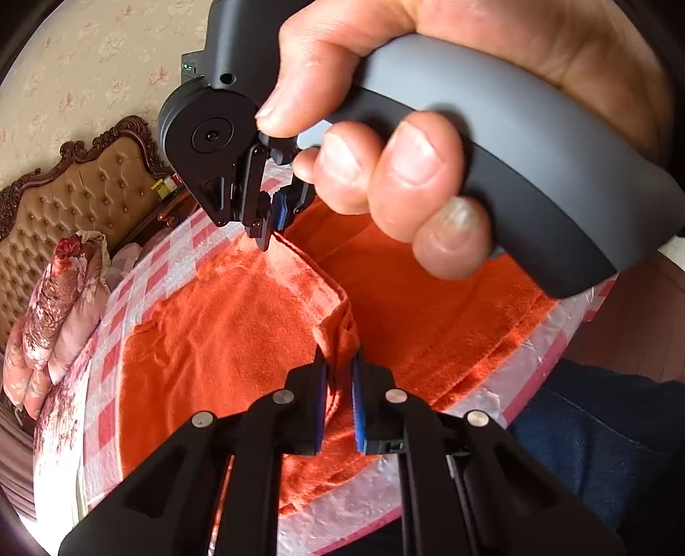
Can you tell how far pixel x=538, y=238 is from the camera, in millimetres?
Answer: Approximately 38 mm.
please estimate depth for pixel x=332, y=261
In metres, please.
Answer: Approximately 0.191 m.
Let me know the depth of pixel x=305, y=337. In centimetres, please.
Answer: Approximately 15.1 cm.
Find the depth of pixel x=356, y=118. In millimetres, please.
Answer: Approximately 60 mm.
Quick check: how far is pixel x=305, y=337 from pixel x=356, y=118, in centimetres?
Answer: Approximately 12.1 cm.
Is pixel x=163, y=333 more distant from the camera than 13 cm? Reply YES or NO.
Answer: YES.
